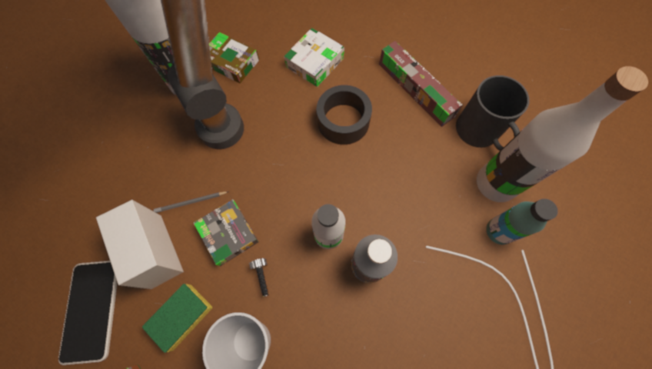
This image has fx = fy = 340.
At what distance from the camera does the bottle at (x=521, y=221) appear (meters)? Just the number.

0.498

How far into the scene is the box at (x=419, y=84), counting from the camera (meters)? Just the number.

0.651

Find the depth of pixel (x=314, y=336). Use meters. Just the number.

0.546

How far does the pencil at (x=188, y=201) lie from the point of view of this shot (meters)? Just the number.

0.619

Give the 3D distance separating the bottle at (x=521, y=221) and pixel (x=221, y=131). Use meters. Just the number.

0.519

